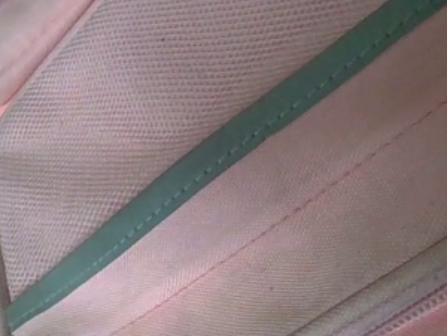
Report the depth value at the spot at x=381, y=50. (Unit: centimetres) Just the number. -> 14
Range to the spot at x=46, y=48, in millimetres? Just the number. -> 234
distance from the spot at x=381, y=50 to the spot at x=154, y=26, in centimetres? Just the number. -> 8
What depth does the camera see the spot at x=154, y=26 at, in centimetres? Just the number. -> 20
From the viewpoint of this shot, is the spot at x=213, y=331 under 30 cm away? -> Yep
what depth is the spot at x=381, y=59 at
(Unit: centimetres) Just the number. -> 15
